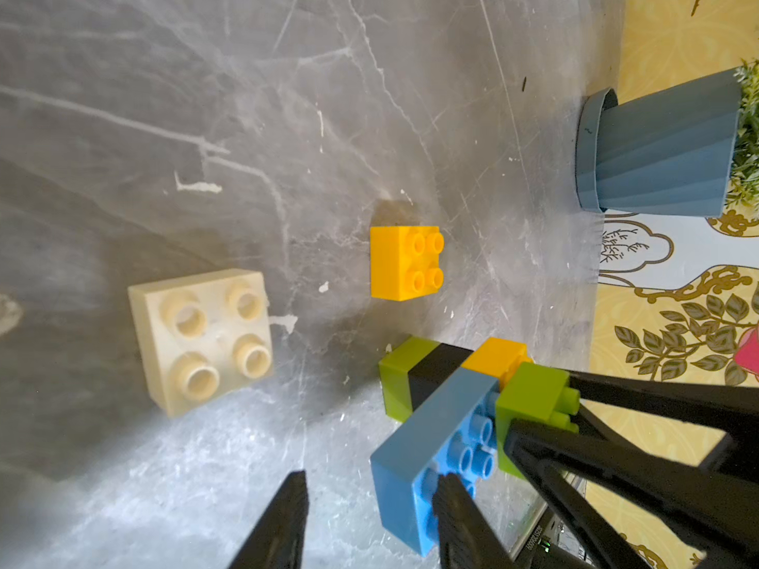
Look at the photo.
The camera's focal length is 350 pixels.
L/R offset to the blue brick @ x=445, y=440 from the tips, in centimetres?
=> 2.8 centimetres right
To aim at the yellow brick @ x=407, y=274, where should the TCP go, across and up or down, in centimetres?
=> 1.8 centimetres right and 2.7 centimetres up
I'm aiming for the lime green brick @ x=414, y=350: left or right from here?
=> right
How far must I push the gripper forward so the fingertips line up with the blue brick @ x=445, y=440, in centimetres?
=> 2.6 centimetres
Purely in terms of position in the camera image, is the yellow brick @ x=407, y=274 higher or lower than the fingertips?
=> higher
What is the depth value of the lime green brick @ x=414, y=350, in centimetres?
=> 18.3 centimetres
